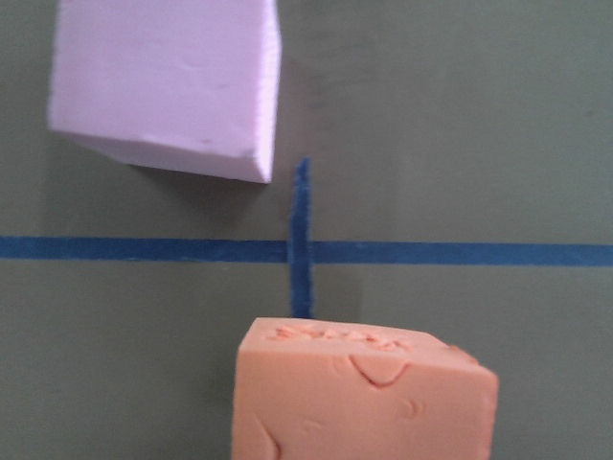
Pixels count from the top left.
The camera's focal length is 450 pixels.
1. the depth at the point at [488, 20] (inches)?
7.9 inches
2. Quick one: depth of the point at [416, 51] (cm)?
19.8 centimetres
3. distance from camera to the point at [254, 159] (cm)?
13.6 centimetres
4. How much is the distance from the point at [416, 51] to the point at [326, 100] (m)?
0.046 metres
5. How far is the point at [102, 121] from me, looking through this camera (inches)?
5.1 inches
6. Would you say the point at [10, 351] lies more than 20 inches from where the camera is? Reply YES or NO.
NO
